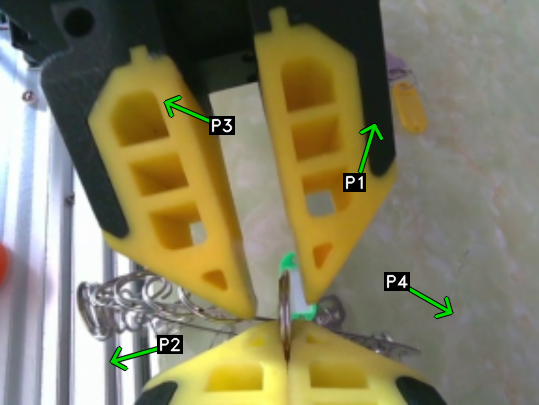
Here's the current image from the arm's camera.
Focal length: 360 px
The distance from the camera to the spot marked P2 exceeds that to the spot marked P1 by 16 centimetres.
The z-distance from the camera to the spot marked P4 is 24 centimetres.
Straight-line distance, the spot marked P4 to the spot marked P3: 24 centimetres.
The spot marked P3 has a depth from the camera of 7 centimetres.
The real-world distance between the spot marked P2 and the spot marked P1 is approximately 23 centimetres.
